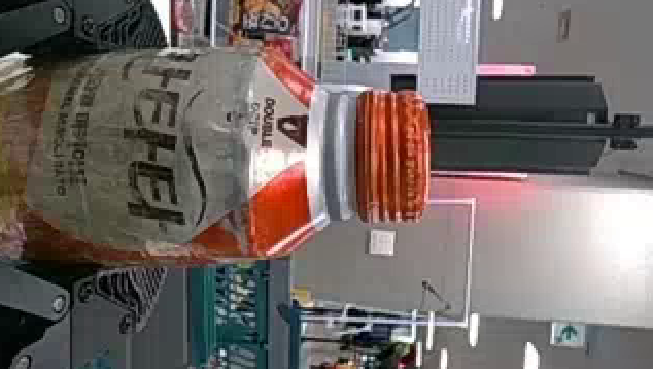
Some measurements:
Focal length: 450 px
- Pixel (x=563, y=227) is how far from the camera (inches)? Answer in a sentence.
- The depth of pixel (x=563, y=227) is 86.2 inches.
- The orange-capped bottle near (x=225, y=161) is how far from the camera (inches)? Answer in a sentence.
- The depth of the orange-capped bottle near (x=225, y=161) is 4.4 inches.
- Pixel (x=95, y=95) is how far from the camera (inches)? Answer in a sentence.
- The depth of pixel (x=95, y=95) is 4.7 inches.
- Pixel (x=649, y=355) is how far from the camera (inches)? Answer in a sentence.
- The depth of pixel (x=649, y=355) is 99.6 inches.
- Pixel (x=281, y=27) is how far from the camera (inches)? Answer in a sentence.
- The depth of pixel (x=281, y=27) is 57.9 inches.
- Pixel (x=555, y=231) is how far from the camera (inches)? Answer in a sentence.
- The depth of pixel (x=555, y=231) is 86.5 inches.
